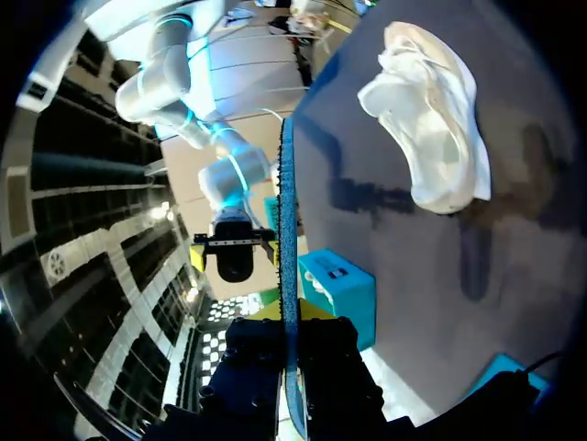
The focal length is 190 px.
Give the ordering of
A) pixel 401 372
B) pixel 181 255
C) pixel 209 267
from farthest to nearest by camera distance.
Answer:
pixel 181 255
pixel 209 267
pixel 401 372

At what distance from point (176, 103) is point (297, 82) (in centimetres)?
216.2

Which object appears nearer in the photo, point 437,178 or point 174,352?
point 437,178

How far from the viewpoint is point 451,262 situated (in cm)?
24.0

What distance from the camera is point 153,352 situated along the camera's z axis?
3.534 m

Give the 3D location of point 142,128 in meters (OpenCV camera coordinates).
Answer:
(-5.263, -3.412, 4.676)

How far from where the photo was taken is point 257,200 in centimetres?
230.9

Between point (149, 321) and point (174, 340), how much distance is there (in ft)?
4.847

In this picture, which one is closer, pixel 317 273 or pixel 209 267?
pixel 317 273

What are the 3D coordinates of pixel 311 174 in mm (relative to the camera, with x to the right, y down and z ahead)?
(82, -215, 798)

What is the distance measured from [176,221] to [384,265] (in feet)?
25.515

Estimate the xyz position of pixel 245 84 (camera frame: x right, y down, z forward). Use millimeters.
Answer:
(-547, -1644, 1802)

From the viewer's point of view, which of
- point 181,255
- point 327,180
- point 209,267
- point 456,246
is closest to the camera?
point 456,246

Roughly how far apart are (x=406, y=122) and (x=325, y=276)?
1.642 ft

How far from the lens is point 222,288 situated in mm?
2670

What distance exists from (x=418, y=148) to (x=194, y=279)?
28.021 ft

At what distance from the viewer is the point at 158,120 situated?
384 mm

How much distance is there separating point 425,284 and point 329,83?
569 mm

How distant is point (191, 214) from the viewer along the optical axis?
7.142 ft

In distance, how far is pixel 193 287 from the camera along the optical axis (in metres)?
7.265

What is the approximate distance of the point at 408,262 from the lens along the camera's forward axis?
0.355 m

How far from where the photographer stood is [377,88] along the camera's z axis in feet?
0.447

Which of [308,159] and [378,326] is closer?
[378,326]
